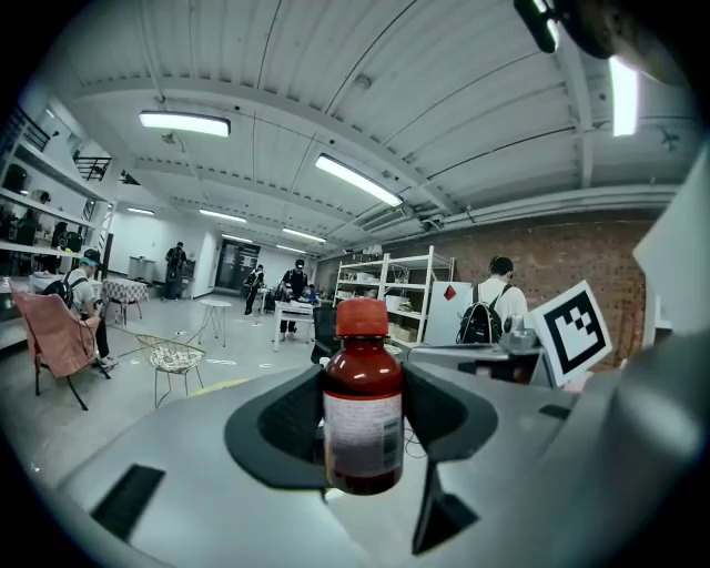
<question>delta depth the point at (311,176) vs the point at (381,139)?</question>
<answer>approximately 2.9 feet</answer>
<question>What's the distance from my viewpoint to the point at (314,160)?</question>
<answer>approximately 6.7 feet</answer>
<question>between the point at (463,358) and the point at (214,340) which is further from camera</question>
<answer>the point at (214,340)</answer>
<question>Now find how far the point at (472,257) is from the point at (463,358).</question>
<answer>approximately 9.1 feet</answer>
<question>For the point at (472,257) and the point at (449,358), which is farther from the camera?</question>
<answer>the point at (472,257)</answer>
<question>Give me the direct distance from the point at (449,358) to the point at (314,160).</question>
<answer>approximately 8.9 feet</answer>
